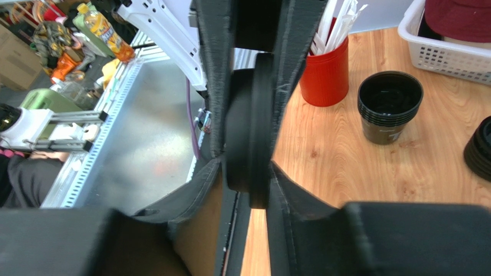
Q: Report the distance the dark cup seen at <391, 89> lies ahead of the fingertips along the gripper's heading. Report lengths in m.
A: About 0.251 meters.
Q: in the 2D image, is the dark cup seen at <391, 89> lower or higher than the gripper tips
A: Higher.
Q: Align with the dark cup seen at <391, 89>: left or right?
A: Right.
